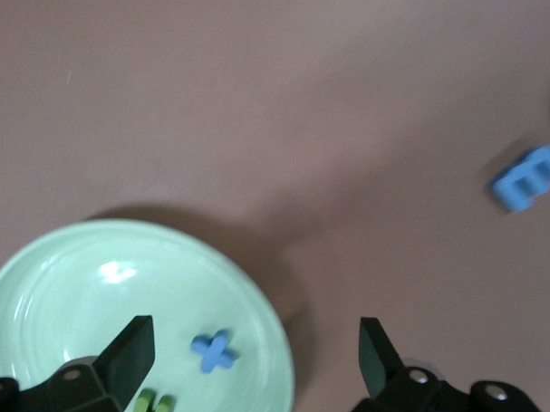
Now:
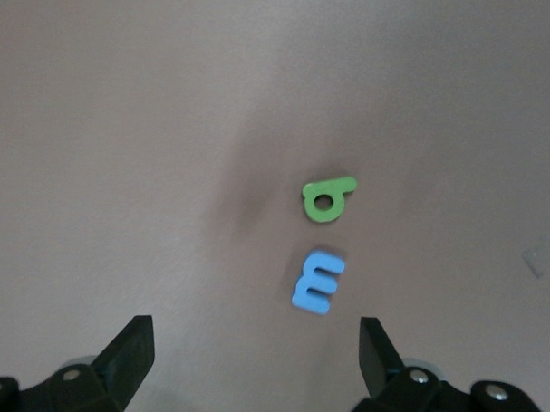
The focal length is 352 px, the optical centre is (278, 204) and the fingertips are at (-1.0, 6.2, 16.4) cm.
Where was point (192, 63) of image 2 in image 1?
out of view
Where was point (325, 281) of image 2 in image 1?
[542, 180]
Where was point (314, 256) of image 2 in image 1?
[543, 151]
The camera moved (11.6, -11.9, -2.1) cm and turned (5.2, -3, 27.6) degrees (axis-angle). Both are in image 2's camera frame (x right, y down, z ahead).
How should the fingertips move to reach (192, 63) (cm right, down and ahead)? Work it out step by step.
Same point in image 1: out of view, so can't triangulate
Estimated depth ≈ 20.9 cm
Right of the camera = (x - centre x) * depth / focal length = (192 - 278) * 20.9 / 352 = -5.1 cm
Down from the camera = (y - centre y) * depth / focal length = (63 - 204) * 20.9 / 352 = -8.4 cm
Offset = (right, down, depth) - fingertips = (-5.1, -8.4, 20.9) - (-1.0, 6.2, 16.4) = (-4.1, -14.6, 4.5) cm
Would the fingertips close on that exact spot? no
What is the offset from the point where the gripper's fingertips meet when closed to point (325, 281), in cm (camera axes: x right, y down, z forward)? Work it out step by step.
Same point in image 1: (542, 180)
Lens distortion: small
Corrected for the turn = (542, 180) rotated by (-5.2, 3, -27.6) degrees = (531, 84)
Disparity in x = 531 - 325 = 206 px
Pixels from centre = 531 - 278 = 253 px
Depth = (focal length * move right - pixels from centre * move ahead) / disparity = (352 * 11.6 - 253 * (-2.1)) / 206 = (4083.2 - (-531.3)) / 206 = 4614.5 / 206 = 22.4 cm
Right of the camera = (x - centre x) * depth / focal length = (325 - 278) * 22.4 / 352 = 3.0 cm
Down from the camera = (y - centre y) * depth / focal length = (281 - 204) * 22.4 / 352 = 4.9 cm
Offset = (right, down, depth) - fingertips = (3.0, 4.9, 22.4) - (-1.0, 6.2, 16.4) = (4.0, -1.3, 6.0) cm
Would the fingertips close on that exact spot? no
